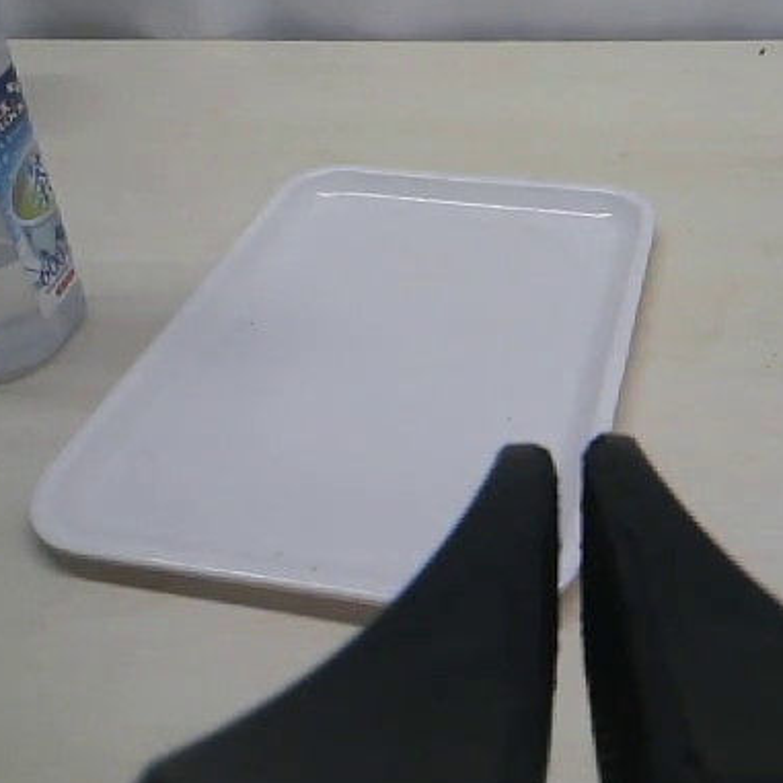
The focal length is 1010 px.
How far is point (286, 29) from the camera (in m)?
0.738
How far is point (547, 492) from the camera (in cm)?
10.2
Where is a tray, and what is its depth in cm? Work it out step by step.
Pixel: (395, 327)
Opposite edges: (149, 348), (613, 414)
Span in the image = sqrt((613 - 149)^2 + (414 - 348)^2) = 469 px
Actual span: about 19.9 cm
Depth = focal length * actual span / span in the image = 1010 * 19.9 / 469 = 42.9 cm
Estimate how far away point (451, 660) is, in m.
0.070
